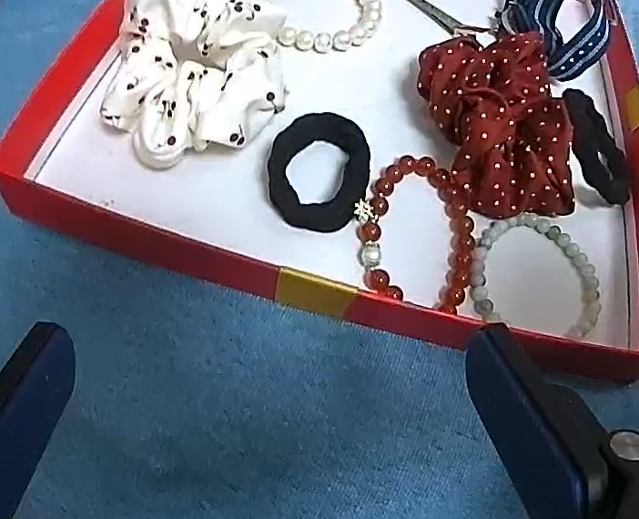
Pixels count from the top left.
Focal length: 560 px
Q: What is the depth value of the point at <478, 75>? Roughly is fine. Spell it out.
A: Two hundred fifteen millimetres.
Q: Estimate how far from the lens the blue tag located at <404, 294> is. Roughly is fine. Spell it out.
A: Not in view.
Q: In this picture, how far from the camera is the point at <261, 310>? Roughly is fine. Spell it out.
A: One hundred ninety-seven millimetres.
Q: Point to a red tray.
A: <132, 219>
